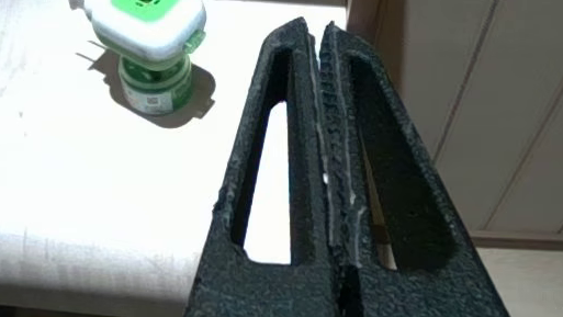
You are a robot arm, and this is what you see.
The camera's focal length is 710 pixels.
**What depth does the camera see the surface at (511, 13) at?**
Approximately 69.6cm

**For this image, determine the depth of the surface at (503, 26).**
Approximately 71.3cm

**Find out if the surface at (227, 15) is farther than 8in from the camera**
Yes

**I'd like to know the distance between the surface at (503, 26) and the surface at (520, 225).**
Approximately 45.7cm

